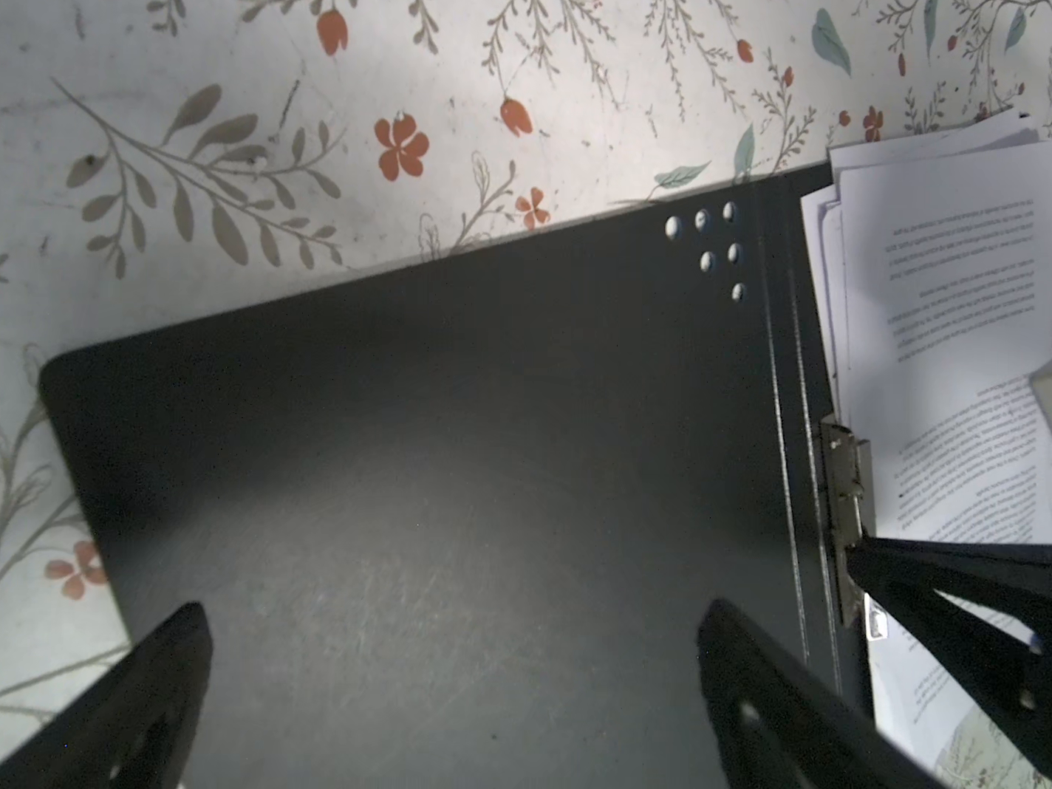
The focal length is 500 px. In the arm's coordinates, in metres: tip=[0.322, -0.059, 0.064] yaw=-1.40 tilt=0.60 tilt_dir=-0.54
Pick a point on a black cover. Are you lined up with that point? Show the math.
Black cover: pixel (435, 440)
Where the gripper would land if lowered vertically: (374, 534)
Gap right in the picture: about 0.018 m
Gap up in the picture: about 0.024 m
Picture right, in the arm's axes = (cos(yaw), sin(yaw)) = (cos(-1.40), sin(-1.40)) = (0.170, -0.985)
Picture up, in the arm's axes = (-sin(yaw), cos(yaw)) = (0.985, 0.170)
Move = gap right * picture right + gap up * picture up = 0.018 * (0.170, -0.985) + 0.024 * (0.985, 0.170) = (0.027, -0.014) m
New position = tip + move = (0.322, -0.059) + (0.027, -0.014) = (0.349, -0.073) m
Distance to move = sqrt(0.027^2 + (-0.014)^2) = 0.030 m
Lined up (within 0.02 m)? 0.030 >= 0.02, so no
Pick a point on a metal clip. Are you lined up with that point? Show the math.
Metal clip: pixel (845, 487)
Where the gripper would land if lowered vertically: (374, 534)
Gap right in the picture: about 0.222 m
Gap up in the picture: about -0.013 m, ignoring height (the point only appears above the landing spot because of the viewpoint)
Picture right, in the arm's axes = (cos(yaw), sin(yaw)) = (cos(-1.40), sin(-1.40)) = (0.170, -0.985)
Picture up, in the arm's axes = (-sin(yaw), cos(yaw)) = (0.985, 0.170)
Move = gap right * picture right + gap up * picture up = 0.222 * (0.170, -0.985) + (-0.013) * (0.985, 0.170) = (0.025, -0.221) m
New position = tip + move = (0.322, -0.059) + (0.025, -0.221) = (0.347, -0.280) m
Distance to move = sqrt(0.025^2 + (-0.221)^2) = 0.222 m
Lined up (within 0.02 m)? 0.222 >= 0.02, so no
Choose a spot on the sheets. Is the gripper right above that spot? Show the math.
Sheets: pixel (956, 287)
Where the gripper would land if lowered vertically: (374, 534)
Gap right in the picture: about 0.325 m
Gap up in the picture: about 0.077 m
Picture right, in the arm's axes = (cos(yaw), sin(yaw)) = (cos(-1.40), sin(-1.40)) = (0.170, -0.985)
Picture up, in the arm's axes = (-sin(yaw), cos(yaw)) = (0.985, 0.170)
Move = gap right * picture right + gap up * picture up = 0.325 * (0.170, -0.985) + 0.077 * (0.985, 0.170) = (0.131, -0.307) m
New position = tip + move = (0.322, -0.059) + (0.131, -0.307) = (0.453, -0.366) m
Distance to move = sqrt(0.131^2 + (-0.307)^2) = 0.334 m
Lined up (within 0.02 m)? 0.334 >= 0.02, so no
